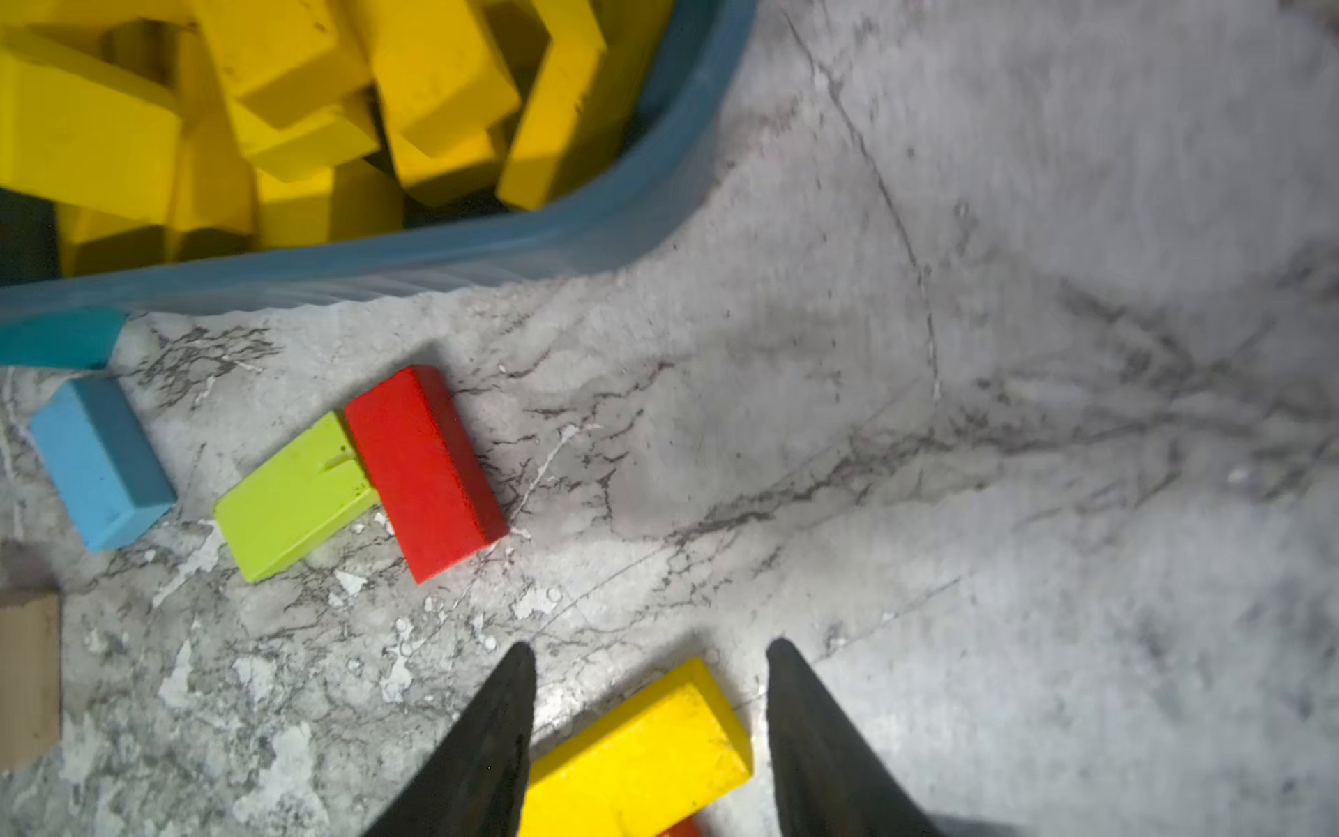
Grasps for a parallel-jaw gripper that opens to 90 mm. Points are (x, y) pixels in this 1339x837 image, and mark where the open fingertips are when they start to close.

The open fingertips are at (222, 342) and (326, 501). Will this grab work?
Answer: No

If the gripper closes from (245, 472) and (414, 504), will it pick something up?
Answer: No

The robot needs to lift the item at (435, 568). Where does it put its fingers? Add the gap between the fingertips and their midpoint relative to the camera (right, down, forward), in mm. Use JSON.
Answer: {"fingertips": [[321, 399], [380, 543]], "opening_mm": 53, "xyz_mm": [-108, 21, 168]}

